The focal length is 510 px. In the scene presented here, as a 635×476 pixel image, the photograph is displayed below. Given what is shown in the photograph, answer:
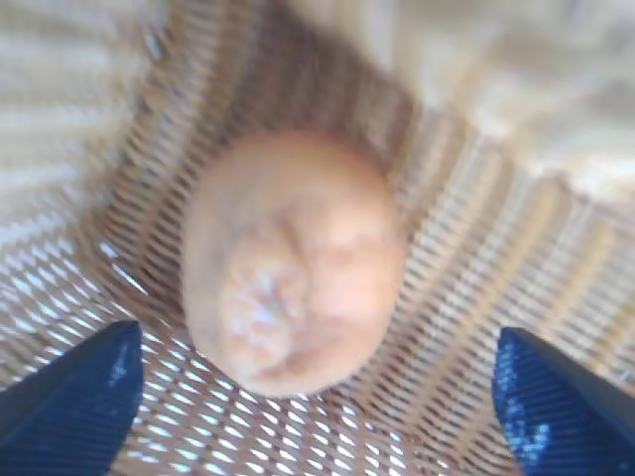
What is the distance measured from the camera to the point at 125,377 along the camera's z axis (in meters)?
0.109

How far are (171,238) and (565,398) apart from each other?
0.498 ft

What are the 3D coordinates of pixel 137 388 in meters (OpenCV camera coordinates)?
(-0.042, 0.037, 0.117)

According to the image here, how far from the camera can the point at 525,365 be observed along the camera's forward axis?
106 millimetres

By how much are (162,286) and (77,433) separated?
0.118m

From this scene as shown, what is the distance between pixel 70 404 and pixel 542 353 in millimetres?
89

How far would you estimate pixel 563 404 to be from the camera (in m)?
0.093

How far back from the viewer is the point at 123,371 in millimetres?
108

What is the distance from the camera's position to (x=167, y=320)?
210mm

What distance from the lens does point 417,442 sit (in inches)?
8.40

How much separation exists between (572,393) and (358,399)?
13.1 cm

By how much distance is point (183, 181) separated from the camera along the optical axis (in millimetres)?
195

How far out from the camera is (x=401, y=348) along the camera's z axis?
204 millimetres

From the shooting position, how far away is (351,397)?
0.211 metres

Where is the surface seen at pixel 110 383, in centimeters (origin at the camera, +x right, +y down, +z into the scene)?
(-4.2, 3.1, 10.3)

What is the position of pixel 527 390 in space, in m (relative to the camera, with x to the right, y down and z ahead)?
(0.043, 0.034, 0.106)
